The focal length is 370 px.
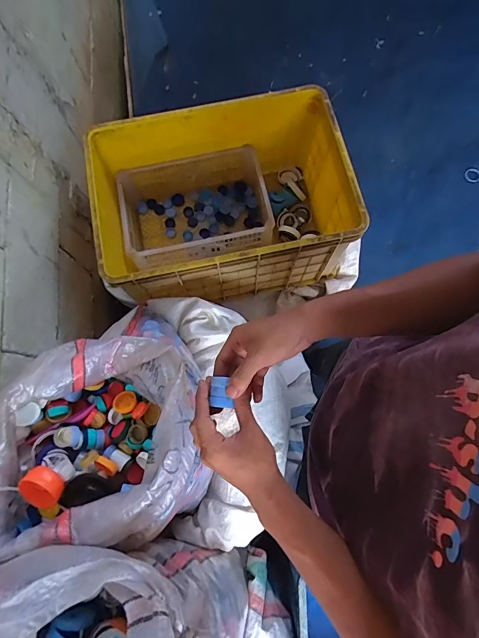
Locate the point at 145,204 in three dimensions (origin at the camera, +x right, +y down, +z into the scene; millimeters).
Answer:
(-308, -374, 1202)

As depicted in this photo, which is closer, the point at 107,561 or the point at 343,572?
the point at 343,572

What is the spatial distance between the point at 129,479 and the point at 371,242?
1.406 meters

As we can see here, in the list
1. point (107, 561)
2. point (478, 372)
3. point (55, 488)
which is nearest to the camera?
point (478, 372)

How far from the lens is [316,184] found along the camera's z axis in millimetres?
1116

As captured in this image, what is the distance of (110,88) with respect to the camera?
1465 millimetres

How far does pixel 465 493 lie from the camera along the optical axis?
25.1 centimetres

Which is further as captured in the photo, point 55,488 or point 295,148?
point 295,148

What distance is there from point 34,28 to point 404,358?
1.147 meters

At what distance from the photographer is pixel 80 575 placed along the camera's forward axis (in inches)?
18.64

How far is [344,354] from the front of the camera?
0.641 meters

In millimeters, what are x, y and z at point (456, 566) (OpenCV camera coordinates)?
(139, 159, 236)

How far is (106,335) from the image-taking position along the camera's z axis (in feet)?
2.799

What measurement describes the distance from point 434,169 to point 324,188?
2.983 feet

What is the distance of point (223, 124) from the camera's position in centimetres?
98.4

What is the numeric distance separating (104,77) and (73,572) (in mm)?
1614

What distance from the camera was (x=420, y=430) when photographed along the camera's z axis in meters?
0.317

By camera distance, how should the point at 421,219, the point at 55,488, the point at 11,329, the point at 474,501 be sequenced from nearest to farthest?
the point at 474,501
the point at 55,488
the point at 11,329
the point at 421,219

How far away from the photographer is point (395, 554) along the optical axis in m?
0.304

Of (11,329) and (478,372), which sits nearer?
(478,372)

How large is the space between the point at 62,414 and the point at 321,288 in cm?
77.6

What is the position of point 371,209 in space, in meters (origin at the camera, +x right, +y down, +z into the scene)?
(0.560, -0.468, 1.562)

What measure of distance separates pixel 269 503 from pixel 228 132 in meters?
0.951
